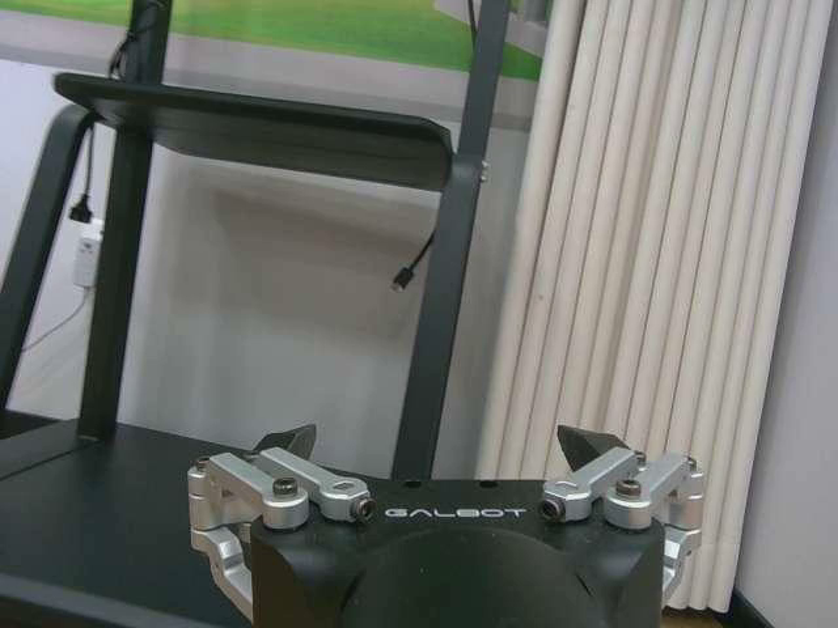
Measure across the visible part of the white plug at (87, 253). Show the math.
True span ≈ 12.7 cm
Opposite edges: (82, 287), (93, 218)
Span in the image = √((93 − 82)² + (287 − 218)²) = 70 px
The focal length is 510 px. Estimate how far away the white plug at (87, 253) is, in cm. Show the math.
Depth = focal length × true span / span in the image = 510 × 12.7 / 70 = 92.5 cm
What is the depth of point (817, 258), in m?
0.663
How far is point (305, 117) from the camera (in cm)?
56.8
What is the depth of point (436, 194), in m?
0.862
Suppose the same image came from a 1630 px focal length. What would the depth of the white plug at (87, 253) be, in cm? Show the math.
Depth = focal length × true span / span in the image = 1630 × 12.7 / 70 = 295.7 cm
